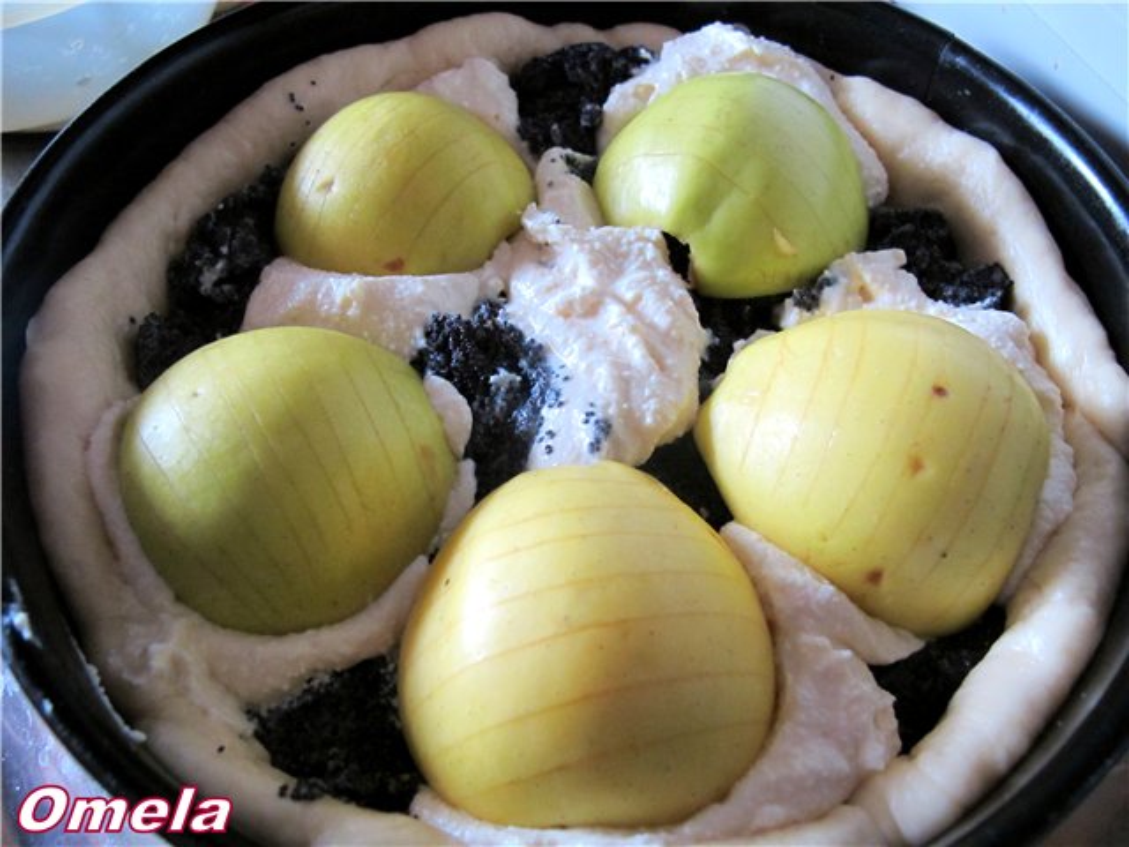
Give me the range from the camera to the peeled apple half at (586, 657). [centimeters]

33.3 cm

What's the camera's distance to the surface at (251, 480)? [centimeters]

35.2 cm

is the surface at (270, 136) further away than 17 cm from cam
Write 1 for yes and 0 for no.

1

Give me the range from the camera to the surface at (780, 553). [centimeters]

36.6 cm

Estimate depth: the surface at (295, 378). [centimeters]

36.2 cm

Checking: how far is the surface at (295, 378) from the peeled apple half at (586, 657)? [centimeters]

8.4 cm

